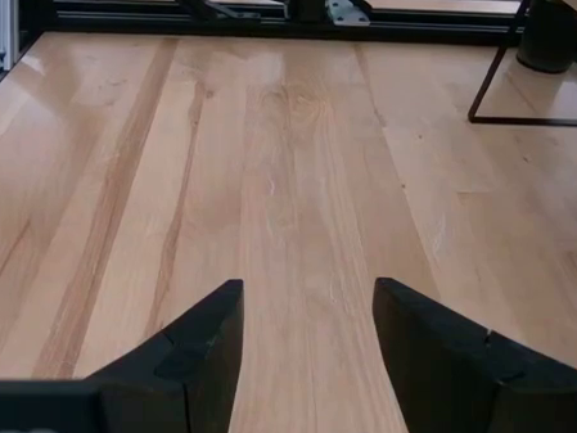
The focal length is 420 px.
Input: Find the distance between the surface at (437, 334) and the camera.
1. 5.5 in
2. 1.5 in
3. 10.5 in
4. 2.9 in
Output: 4. 2.9 in
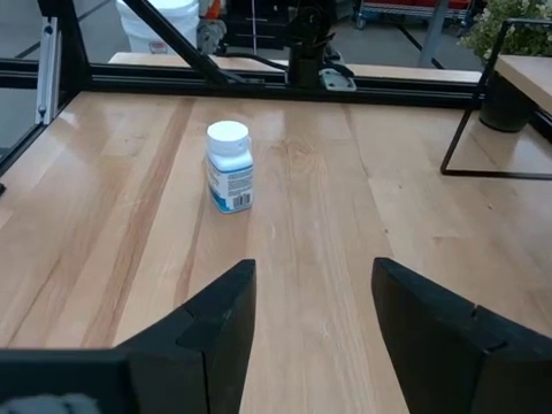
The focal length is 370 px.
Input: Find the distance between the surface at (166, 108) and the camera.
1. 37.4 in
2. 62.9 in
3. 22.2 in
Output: 3. 22.2 in
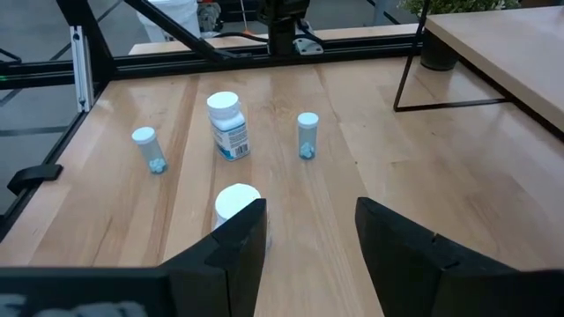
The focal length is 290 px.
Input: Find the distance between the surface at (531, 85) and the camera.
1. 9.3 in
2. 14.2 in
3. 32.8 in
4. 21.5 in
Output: 1. 9.3 in
